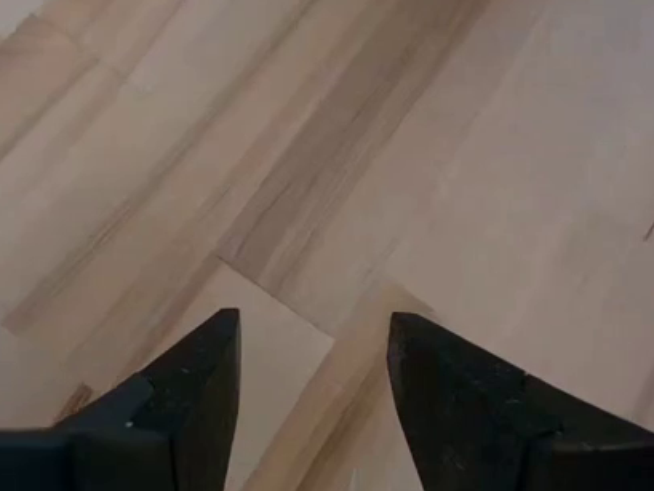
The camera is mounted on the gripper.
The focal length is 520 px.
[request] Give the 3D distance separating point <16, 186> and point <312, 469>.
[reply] Somewhere around 120mm.
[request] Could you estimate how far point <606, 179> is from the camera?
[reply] It's 190mm away.
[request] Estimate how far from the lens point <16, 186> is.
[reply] I'd estimate 144mm.
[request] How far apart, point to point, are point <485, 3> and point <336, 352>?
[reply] That's roughly 137mm.
